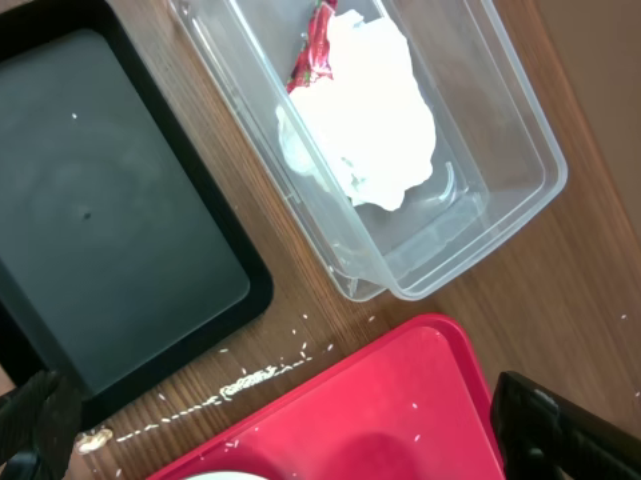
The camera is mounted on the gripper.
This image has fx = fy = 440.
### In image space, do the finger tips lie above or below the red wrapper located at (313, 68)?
below

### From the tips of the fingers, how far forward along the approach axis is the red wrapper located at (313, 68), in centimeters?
approximately 31.7 cm

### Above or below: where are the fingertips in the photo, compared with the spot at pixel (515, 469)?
above

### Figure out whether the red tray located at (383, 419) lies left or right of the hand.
right

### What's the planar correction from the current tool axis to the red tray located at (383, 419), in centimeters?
right: 9.3 cm; down: 25.6 cm

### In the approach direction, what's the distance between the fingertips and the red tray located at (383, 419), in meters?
approximately 0.219 m

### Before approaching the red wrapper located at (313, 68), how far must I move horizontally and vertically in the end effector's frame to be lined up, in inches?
right: 0.9 in; up: 1.7 in

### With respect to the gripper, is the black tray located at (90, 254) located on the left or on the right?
left

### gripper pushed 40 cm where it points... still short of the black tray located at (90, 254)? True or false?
false

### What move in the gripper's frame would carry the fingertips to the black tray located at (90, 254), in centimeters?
left: 14.9 cm; down: 8.3 cm; forward: 22.3 cm

